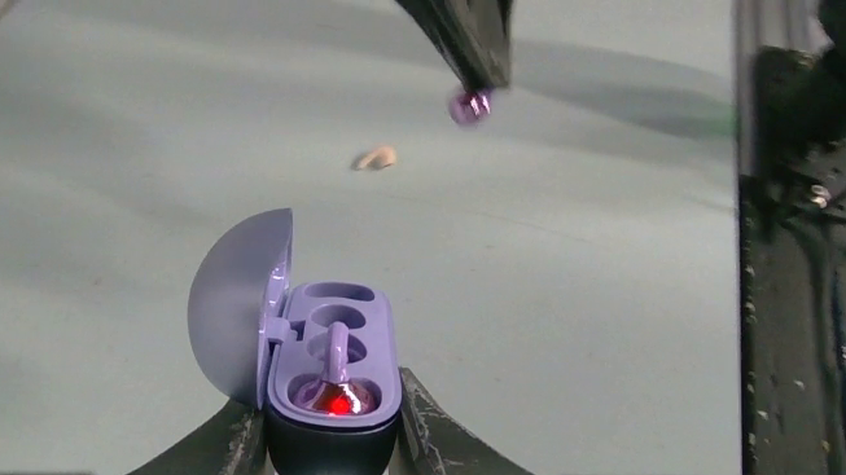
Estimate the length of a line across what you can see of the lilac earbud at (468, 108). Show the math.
Physical span ≈ 1.8 cm
Endpoints: (448, 108), (490, 108)
Span in pixels = 490 - 448 = 42 px
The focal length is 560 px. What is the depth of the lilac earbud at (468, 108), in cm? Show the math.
Depth = focal length × physical span / span in pixels = 560 × 1.8 / 42 = 24.0 cm
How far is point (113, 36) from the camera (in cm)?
54.4
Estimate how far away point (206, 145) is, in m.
0.474
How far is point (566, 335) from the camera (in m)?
0.391
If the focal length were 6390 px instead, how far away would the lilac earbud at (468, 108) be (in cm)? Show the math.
Depth = focal length × physical span / span in pixels = 6390 × 1.8 / 42 = 273.9 cm
